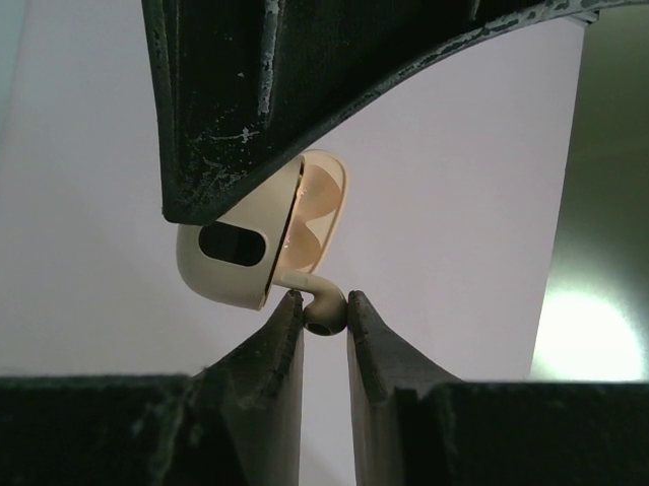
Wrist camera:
The distance from the camera to pixel (x=566, y=247) is 126.6 cm.
The extra depth of pixel (x=330, y=106) over pixel (x=399, y=410) is 5.9 cm.
Pixel (x=562, y=292) is at a depth of 126.0 cm.
Pixel (x=625, y=191) sits 127.1 cm from the camera.
The camera sees pixel (x=396, y=192) at a depth of 73.6 cm.
Pixel (x=441, y=129) sits 75.3 cm from the camera.
distance from pixel (x=566, y=247) to pixel (x=562, y=292) is roughly 13.4 cm
